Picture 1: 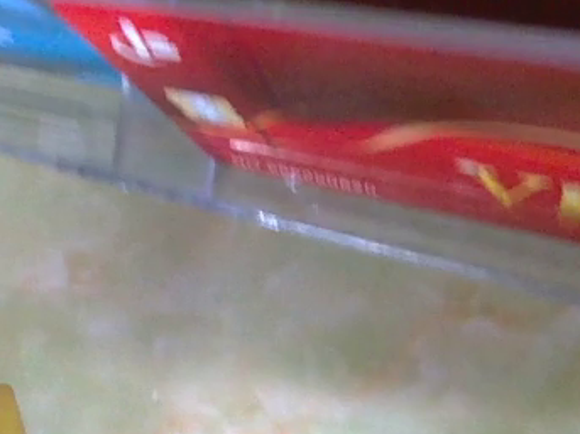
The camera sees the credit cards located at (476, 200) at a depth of 10 cm.
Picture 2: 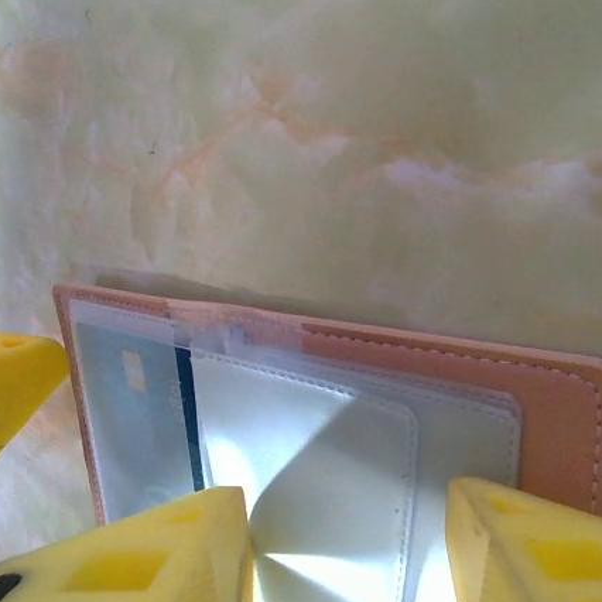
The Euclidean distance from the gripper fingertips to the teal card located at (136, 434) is 9 cm.
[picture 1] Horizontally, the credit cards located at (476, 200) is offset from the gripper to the right.
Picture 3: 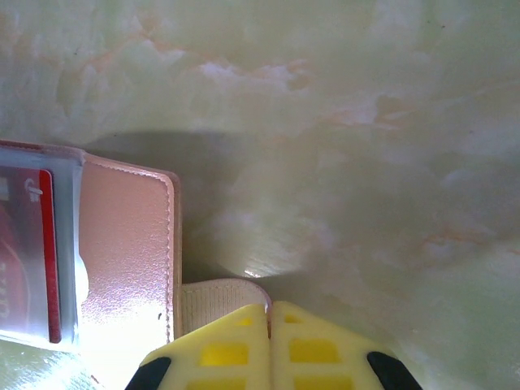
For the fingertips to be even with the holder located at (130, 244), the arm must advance 3 cm.
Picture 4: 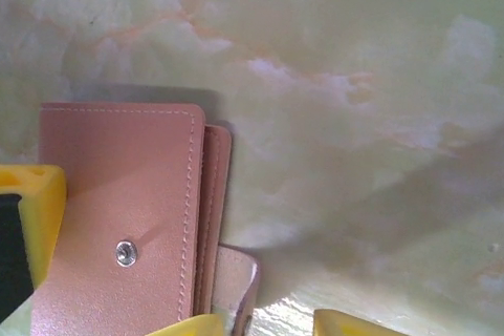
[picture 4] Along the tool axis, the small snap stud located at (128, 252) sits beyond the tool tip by 5 cm.
